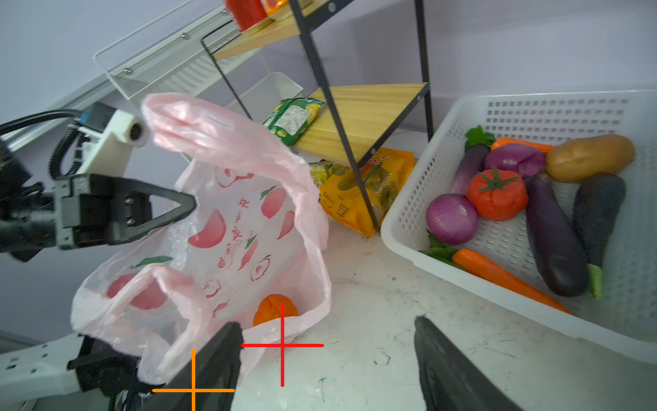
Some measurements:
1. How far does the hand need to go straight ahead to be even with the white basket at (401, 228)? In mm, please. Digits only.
226
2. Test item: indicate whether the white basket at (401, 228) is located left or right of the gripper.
right
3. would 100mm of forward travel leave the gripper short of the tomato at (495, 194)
yep
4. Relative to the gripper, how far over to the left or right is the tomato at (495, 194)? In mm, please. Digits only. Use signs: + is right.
250
